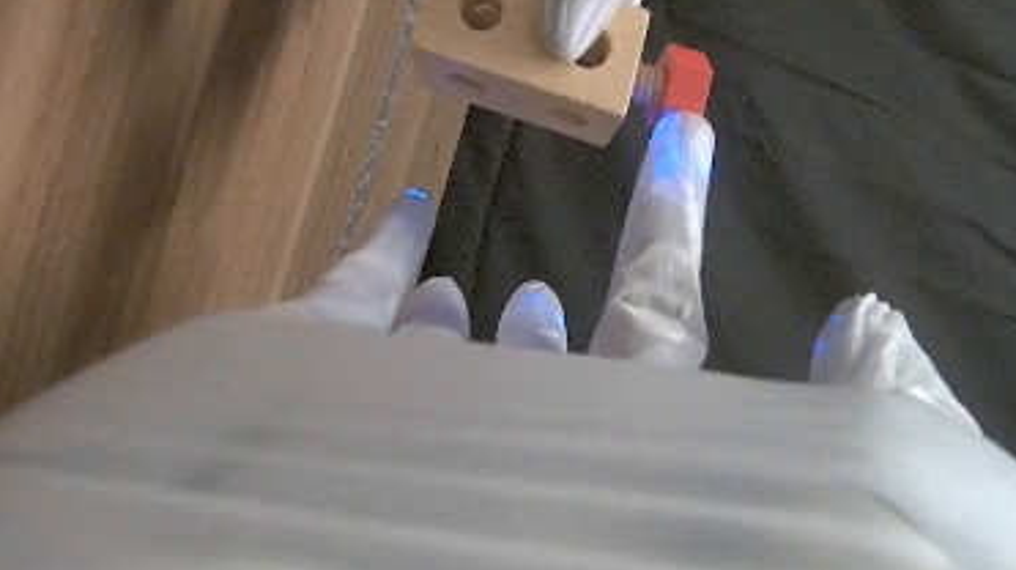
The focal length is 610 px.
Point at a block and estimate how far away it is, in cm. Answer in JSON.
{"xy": [532, 56], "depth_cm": 14.2}
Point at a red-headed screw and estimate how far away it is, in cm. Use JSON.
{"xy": [688, 80], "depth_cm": 15.3}
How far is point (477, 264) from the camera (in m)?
0.652
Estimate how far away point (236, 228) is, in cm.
25.8
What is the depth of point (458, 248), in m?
0.649
